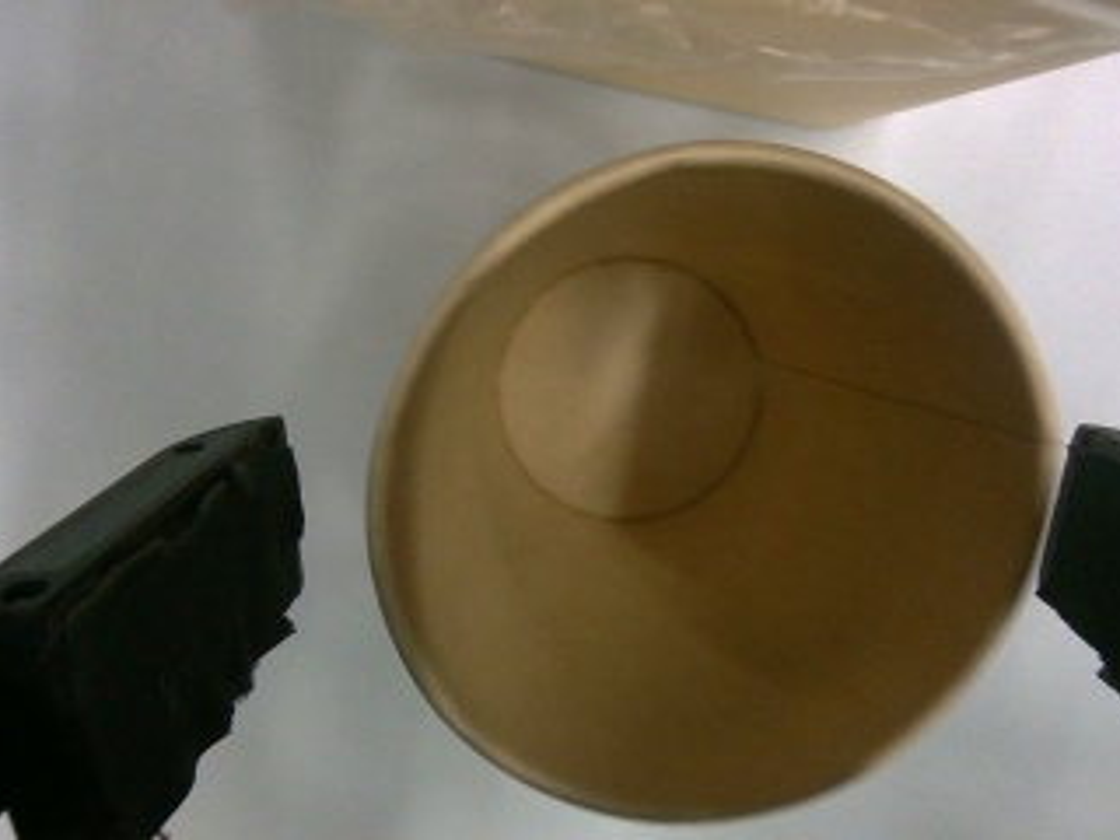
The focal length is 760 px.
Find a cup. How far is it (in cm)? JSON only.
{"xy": [715, 474], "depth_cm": 15.6}
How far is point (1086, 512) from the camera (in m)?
0.080
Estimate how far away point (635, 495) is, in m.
0.156
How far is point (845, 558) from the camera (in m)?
0.097
